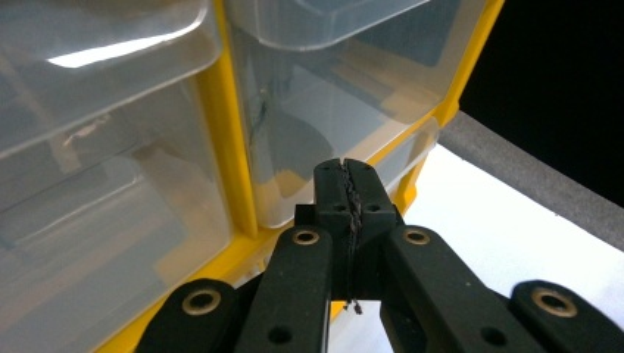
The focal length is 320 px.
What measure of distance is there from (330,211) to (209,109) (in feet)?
0.125

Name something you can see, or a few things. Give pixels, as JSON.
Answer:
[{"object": "clear drawer", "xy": [331, 116]}]

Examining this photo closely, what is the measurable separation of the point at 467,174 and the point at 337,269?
0.389 metres

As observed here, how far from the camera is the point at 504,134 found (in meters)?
1.217

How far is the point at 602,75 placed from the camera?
87.3cm

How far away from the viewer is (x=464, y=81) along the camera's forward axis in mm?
158

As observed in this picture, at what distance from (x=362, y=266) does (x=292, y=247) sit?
0.023m

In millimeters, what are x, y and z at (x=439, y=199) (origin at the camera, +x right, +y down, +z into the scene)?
(155, 27, 389)

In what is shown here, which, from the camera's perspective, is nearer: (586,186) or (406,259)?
(406,259)

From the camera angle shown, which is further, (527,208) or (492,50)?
(492,50)

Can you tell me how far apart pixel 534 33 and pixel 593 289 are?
2.916 feet

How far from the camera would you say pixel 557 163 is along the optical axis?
3.710ft

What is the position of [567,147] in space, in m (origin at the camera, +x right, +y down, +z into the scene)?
(0.860, -0.098, 1.068)

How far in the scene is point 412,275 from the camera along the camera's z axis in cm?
6.2

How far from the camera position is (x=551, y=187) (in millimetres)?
1157

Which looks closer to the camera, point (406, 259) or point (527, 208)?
point (406, 259)

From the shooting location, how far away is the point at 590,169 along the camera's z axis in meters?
1.052

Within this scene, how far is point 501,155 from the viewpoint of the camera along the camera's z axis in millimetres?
1244
